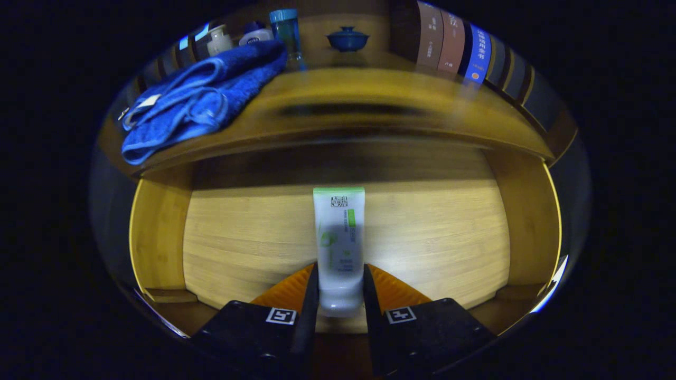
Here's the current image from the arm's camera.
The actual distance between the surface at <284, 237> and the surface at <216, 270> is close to 12.0 cm.
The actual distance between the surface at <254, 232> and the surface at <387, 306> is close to 17.0 cm.
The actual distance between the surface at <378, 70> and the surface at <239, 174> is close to 22.5 cm.
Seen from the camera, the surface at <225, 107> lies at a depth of 7.4 cm.
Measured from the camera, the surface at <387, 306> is 7.3 cm away.
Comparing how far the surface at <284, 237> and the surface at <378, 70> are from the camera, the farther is the surface at <284, 237>.
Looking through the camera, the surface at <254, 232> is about 18.3 cm away.
